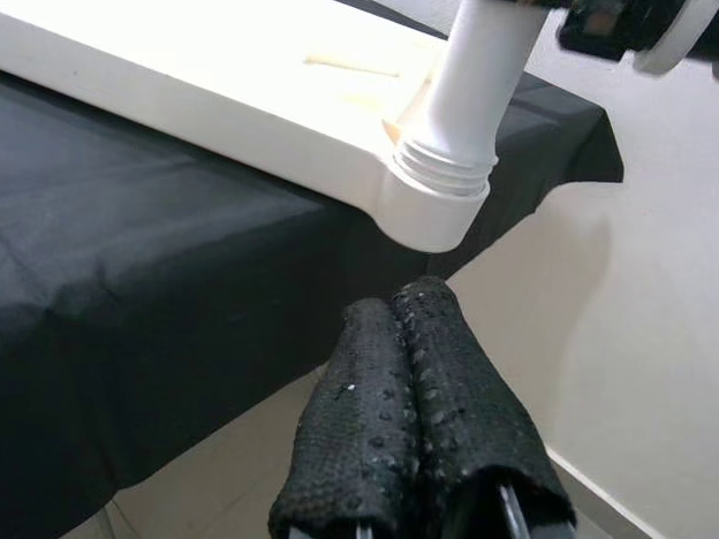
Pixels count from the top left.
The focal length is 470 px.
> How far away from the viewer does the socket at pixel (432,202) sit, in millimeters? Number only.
262
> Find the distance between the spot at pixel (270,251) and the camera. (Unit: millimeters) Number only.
251
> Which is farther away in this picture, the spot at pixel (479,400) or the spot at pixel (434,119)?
spot at pixel (434,119)
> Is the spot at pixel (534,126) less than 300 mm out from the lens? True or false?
False
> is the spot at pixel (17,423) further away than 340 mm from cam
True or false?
False
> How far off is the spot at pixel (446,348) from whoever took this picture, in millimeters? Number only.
70
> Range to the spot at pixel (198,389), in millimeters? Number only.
251
